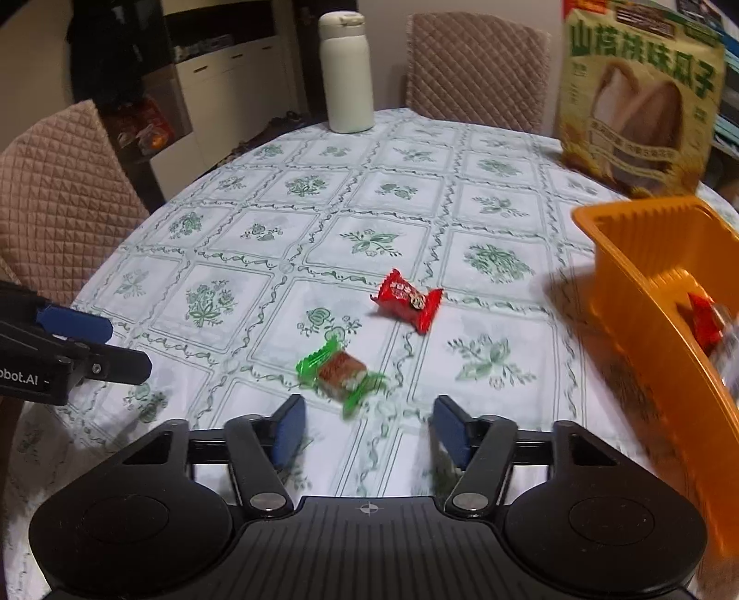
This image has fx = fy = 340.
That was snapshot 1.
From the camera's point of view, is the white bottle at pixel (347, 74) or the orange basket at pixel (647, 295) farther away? The white bottle
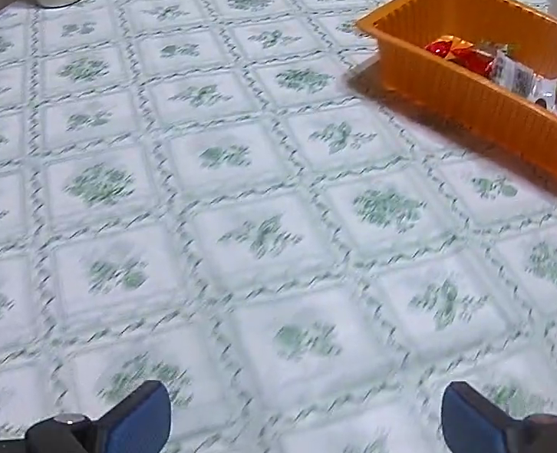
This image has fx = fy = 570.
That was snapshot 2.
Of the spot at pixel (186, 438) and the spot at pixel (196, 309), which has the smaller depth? The spot at pixel (186, 438)
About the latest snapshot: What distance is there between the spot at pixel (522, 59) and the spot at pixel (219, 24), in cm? 34.0cm
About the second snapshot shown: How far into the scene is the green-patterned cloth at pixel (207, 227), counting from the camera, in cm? 40.2cm
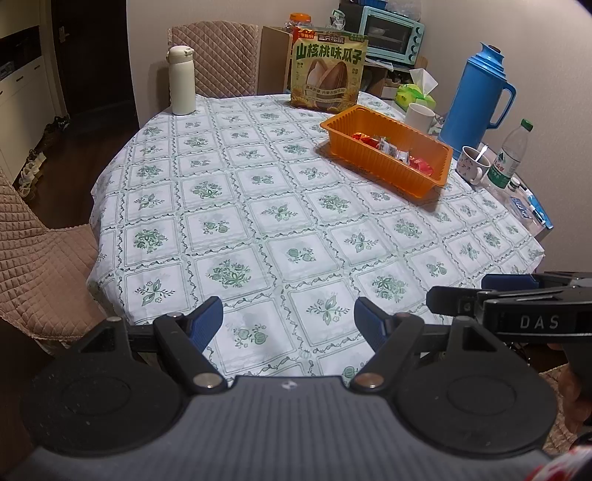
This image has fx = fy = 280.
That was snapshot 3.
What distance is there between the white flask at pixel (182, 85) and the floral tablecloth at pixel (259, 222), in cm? 46.1cm
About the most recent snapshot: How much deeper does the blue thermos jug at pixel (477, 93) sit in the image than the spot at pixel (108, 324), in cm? 45.3cm
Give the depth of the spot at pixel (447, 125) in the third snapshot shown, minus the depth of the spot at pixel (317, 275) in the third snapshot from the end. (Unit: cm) 41.6cm
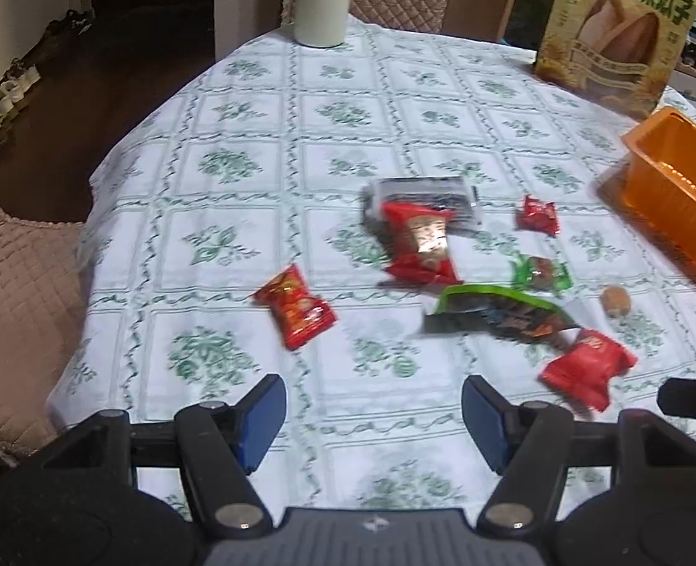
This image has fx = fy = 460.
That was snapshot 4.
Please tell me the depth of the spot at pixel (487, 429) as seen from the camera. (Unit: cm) 10.6cm
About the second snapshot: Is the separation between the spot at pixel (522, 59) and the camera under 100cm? Yes
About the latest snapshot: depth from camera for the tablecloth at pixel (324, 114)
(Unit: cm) 42.9cm
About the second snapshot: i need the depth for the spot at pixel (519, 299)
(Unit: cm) 37.1cm
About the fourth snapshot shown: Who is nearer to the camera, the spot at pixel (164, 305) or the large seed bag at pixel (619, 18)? The spot at pixel (164, 305)
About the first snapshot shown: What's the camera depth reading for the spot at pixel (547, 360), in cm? 18.7cm
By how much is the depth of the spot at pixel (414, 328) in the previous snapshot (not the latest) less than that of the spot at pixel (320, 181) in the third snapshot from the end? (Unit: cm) 35.6cm
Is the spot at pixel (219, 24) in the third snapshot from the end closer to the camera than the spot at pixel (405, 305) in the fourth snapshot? No
